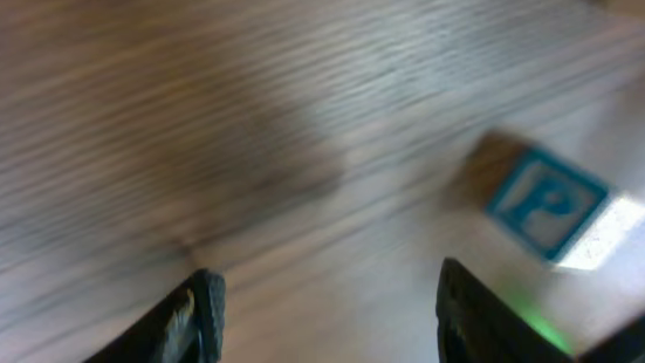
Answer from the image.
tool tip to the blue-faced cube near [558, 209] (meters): 0.09
